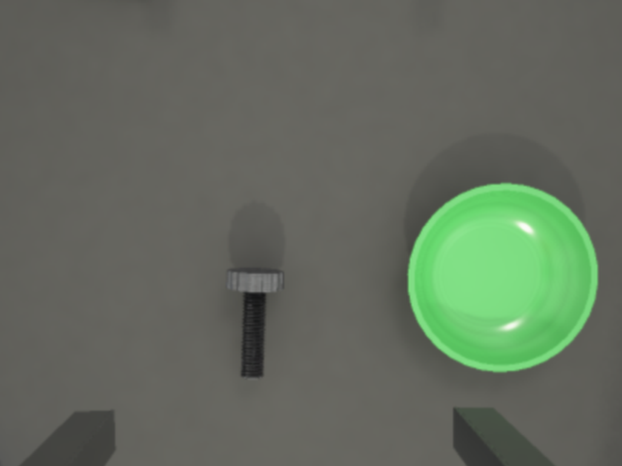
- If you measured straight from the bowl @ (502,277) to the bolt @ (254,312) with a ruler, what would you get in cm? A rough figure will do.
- 13 centimetres
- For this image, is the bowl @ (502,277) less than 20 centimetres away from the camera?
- no
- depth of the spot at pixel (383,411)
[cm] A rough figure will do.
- 29 centimetres
